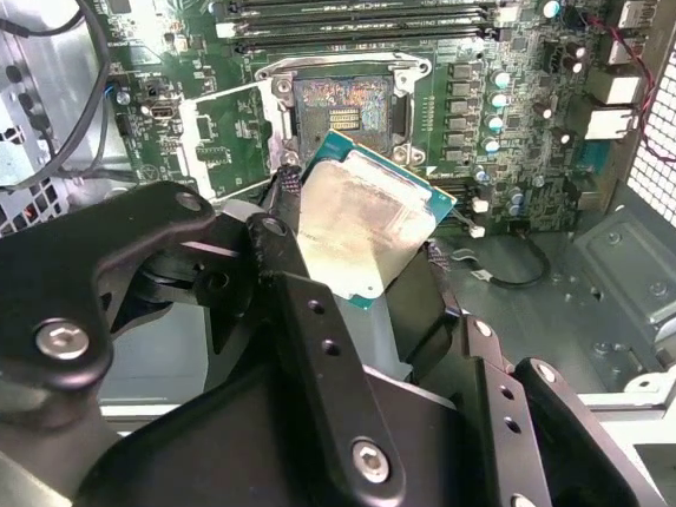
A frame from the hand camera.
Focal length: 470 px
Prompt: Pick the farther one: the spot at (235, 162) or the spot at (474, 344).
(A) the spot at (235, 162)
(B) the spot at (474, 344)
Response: A

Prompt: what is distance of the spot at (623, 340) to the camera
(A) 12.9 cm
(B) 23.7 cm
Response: B

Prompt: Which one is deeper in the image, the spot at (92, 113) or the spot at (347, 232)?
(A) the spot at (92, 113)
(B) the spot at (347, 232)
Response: A

